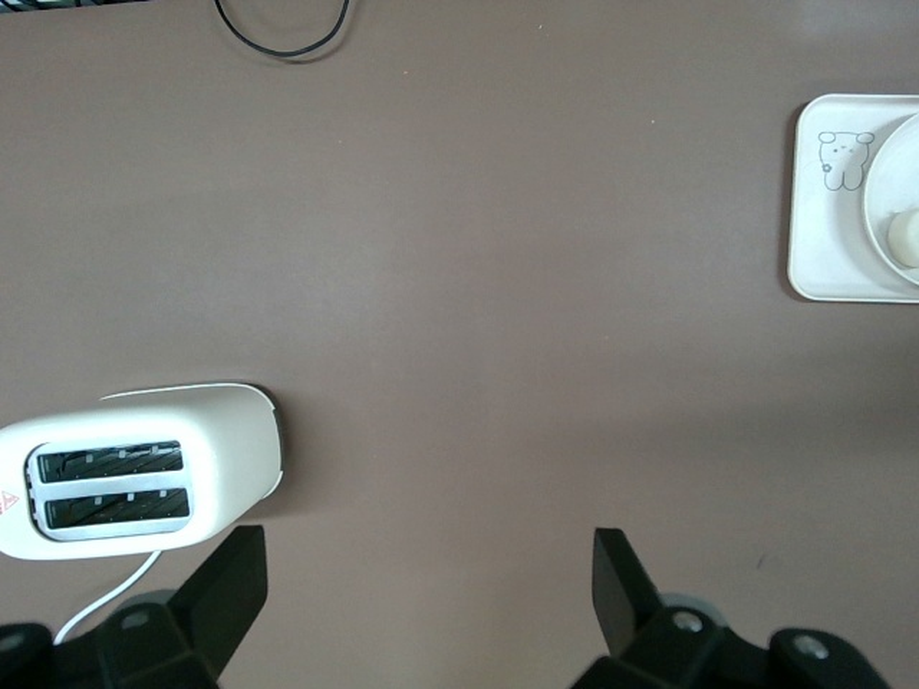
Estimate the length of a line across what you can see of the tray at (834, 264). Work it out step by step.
Actual size ≈ 22.3 cm
Edges: (853, 95), (853, 300)
Apparent size = 300 − 95 = 205 px
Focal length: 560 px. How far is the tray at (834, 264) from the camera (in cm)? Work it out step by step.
Depth = focal length × actual size / apparent size = 560 × 22.3 / 205 = 60.9 cm
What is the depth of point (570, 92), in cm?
60.9
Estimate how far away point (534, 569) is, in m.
0.641
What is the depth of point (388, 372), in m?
0.630
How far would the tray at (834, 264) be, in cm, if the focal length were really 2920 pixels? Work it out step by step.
Depth = focal length × actual size / apparent size = 2920 × 22.3 / 205 = 317.6 cm
